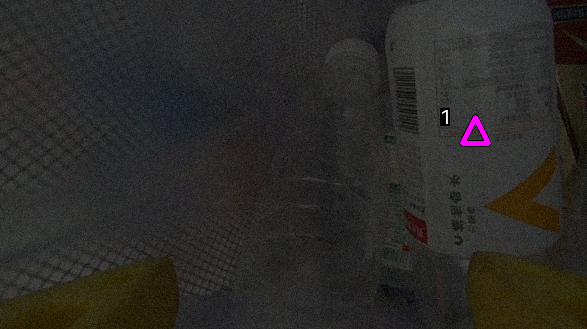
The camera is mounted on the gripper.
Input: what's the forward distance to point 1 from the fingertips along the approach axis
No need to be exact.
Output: about 7 cm
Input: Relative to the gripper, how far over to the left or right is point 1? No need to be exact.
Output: 6 cm right
